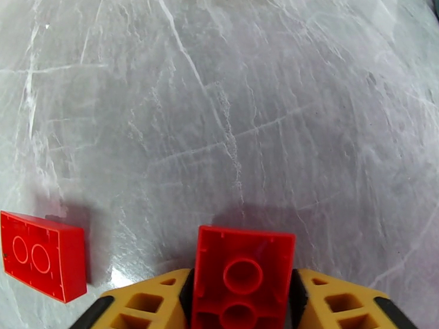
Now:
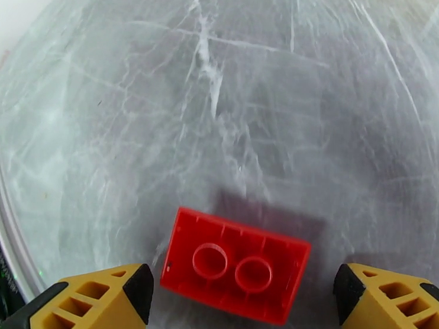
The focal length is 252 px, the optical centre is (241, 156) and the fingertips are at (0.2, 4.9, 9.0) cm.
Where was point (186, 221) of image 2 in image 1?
[4, 220]
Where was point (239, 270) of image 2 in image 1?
[33, 255]
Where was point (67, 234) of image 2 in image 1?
out of view
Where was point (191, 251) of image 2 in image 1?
[11, 243]
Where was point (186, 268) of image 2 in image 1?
[13, 257]
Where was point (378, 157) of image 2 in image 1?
[147, 138]
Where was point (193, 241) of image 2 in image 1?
[11, 235]
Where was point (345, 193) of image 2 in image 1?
[116, 182]
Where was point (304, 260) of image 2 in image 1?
[58, 243]
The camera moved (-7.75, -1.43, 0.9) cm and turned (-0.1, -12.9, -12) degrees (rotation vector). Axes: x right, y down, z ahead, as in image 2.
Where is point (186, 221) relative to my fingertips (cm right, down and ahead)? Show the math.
Match in image 1: (4, 220)
Lens distortion: too large to triangulate
Estimated depth ≈ 8.5 cm
Right of the camera ≈ -2.0 cm
Down from the camera ≈ 2.3 cm
From the fingertips = (right, down, depth) − fingertips = (-2.0, 2.3, 8.5) − (0.2, 4.9, 9.0) = (-2.2, -2.6, -0.5) cm
Would closing now pinch that exact spot? no
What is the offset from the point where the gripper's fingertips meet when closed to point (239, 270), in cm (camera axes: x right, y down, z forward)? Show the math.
Match in image 1: (33, 255)
Lens distortion: too large to triangulate
Estimated depth ≈ 8.0 cm
Right of the camera ≈ -0.1 cm
Down from the camera ≈ 3.9 cm
From the fingertips = (right, down, depth) − fingertips = (-0.1, 3.9, 8.0) − (0.2, 4.9, 9.0) = (-0.3, -1.0, -1.0) cm
Would closing now pinch that exact spot? maybe
